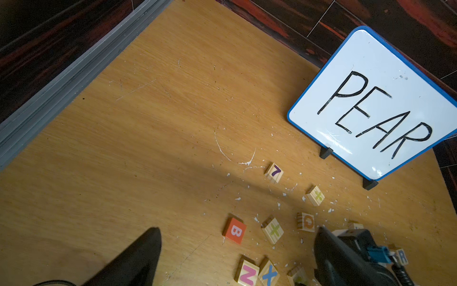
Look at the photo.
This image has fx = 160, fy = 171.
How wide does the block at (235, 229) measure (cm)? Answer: 3.3 cm
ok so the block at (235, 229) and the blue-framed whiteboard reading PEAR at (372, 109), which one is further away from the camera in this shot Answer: the blue-framed whiteboard reading PEAR
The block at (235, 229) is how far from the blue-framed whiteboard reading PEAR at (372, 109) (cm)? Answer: 37.7 cm
